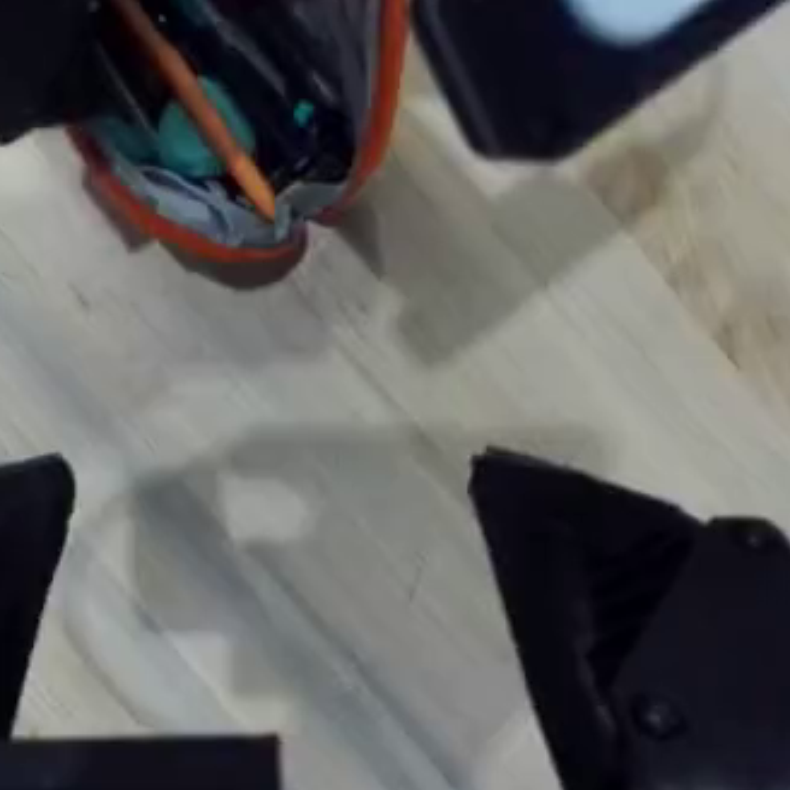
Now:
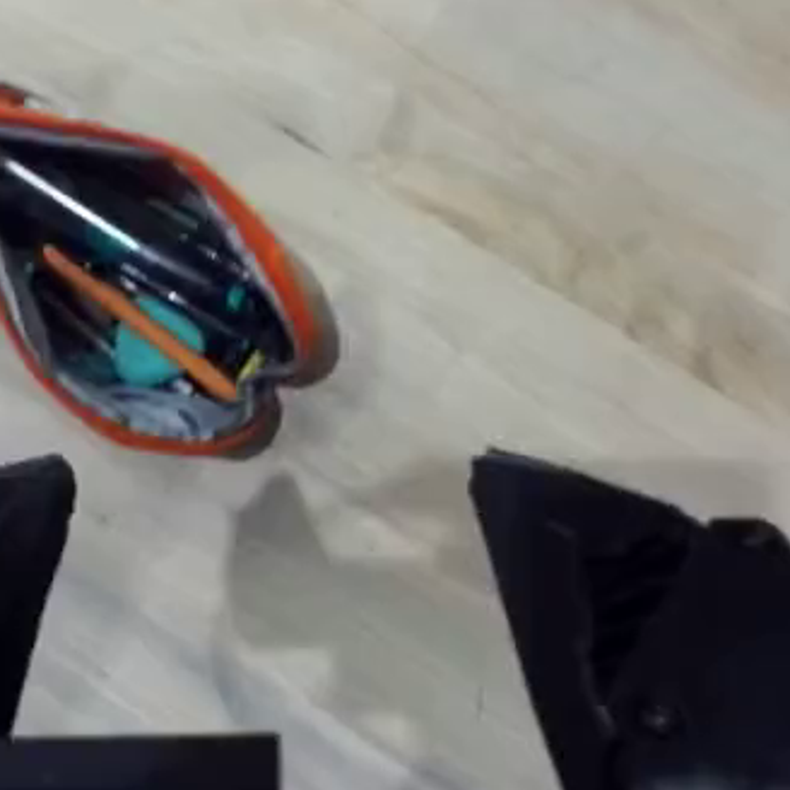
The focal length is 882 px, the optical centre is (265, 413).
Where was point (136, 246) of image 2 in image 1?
[217, 21]
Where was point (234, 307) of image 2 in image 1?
[300, 121]
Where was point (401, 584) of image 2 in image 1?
[371, 459]
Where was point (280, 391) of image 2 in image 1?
[310, 224]
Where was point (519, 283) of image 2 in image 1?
[583, 196]
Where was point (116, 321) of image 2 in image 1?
[168, 96]
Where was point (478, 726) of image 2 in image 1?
[402, 615]
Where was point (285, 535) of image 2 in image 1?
[271, 378]
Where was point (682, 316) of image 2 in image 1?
[725, 280]
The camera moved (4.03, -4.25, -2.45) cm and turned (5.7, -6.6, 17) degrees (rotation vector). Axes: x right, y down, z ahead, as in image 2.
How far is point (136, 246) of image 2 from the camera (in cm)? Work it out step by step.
Match in image 1: (217, 21)
Lens distortion: small
With the camera's turn undone = (217, 21) rotated by (-5.7, 6.6, -17) degrees = (222, 138)
Shift in y = 138 - 246 = -108 px
Pixels from centre = 138 - 413 = -275 px
Depth = (focal length · move down - pixels from centre · move ahead) / shift = (882 · (-4.25) - (-275) · (-2.45)) / (-108) = (-3748.5 - 673.75) / (-108) = -4422.25 / (-108) = 40.9 cm
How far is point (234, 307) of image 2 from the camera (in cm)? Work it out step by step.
Match in image 1: (300, 121)
Lens distortion: small
With the camera's turn undone = (300, 121) rotated by (-5.7, 6.6, -17) degrees = (326, 201)
Shift in y = 201 - 307 = -106 px
Pixels from centre = 201 - 413 = -212 px
Depth = (focal length · move down - pixels from centre · move ahead) / shift = (882 · (-4.25) - (-212) · (-2.45)) / (-106) = (-3748.5 - 519.4) / (-106) = -4267.9 / (-106) = 40.3 cm
